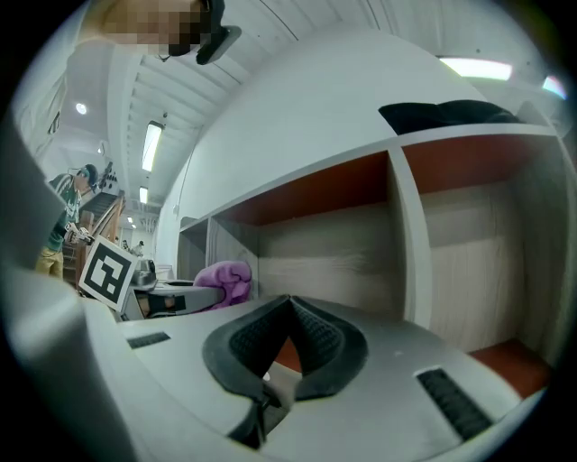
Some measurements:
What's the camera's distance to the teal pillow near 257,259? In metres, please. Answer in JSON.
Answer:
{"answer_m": null}
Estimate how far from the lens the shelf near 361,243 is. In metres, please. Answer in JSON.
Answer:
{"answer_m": 0.212}
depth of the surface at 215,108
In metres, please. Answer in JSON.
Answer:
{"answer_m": 1.356}
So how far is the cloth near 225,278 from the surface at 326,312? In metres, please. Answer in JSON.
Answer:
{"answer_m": 0.168}
